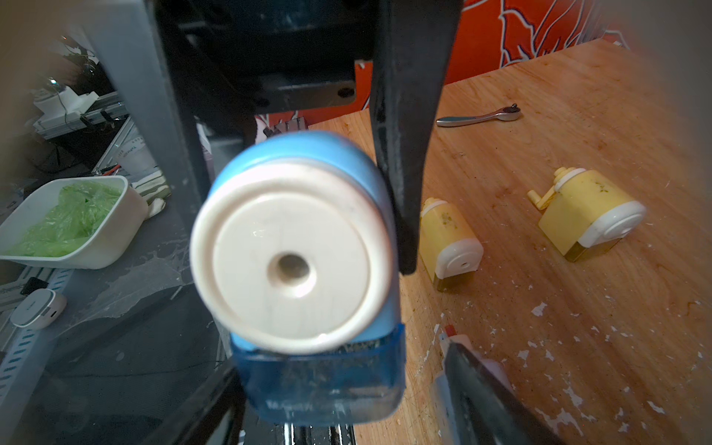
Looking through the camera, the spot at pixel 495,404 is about 6.6 cm away.
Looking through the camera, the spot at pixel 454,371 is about 9.2 cm away.
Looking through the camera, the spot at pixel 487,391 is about 7.1 cm away.
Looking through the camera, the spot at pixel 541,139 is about 43.6 cm away.
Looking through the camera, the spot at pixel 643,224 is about 31.6 cm away.
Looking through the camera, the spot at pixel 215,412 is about 7.1 cm away.
